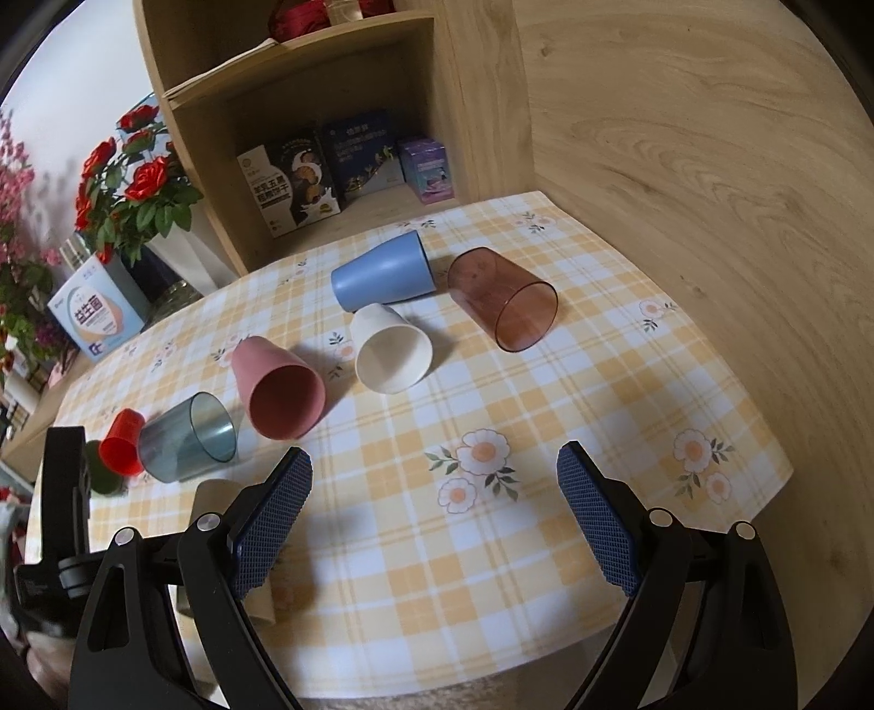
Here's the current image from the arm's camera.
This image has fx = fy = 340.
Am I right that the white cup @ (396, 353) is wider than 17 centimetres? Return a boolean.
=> False
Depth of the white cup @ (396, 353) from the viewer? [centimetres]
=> 29.3 centimetres
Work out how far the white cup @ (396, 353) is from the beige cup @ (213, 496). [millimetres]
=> 193 millimetres
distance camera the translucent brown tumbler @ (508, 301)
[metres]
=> 0.256 metres
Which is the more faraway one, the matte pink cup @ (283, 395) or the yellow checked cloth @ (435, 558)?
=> The matte pink cup
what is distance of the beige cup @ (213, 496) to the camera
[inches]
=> 7.8 inches
